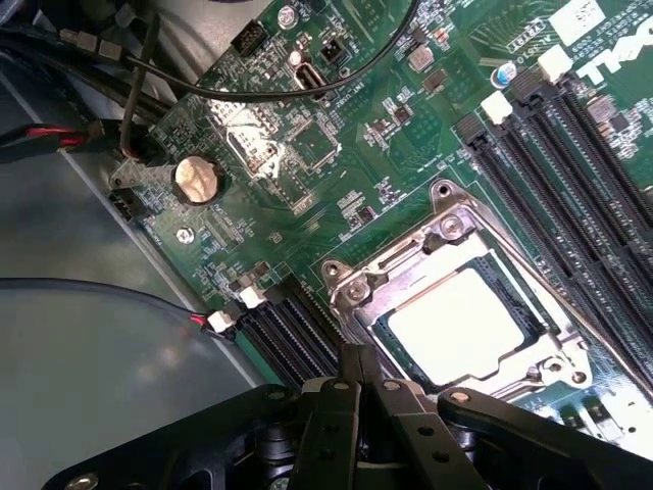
Depth order question: does the cpu @ [456, 320] come after pixel [70, 370] going away from the camera? (Y/N) Answer: Y
Depth order question: does pixel [542, 421] come after pixel [57, 406] going away from the camera? (Y/N) Answer: N
Depth order question: does pixel [473, 413] come after pixel [479, 366] going away from the camera? (Y/N) Answer: N
Find the distance between pixel [16, 98] and the camera. Answer: 17.8 centimeters
Range to pixel [197, 407]? Answer: 16.0 centimeters
Could you tell me how far apart the cpu @ [456, 320] and pixel [16, 98] really are? Answer: 21.4 centimeters
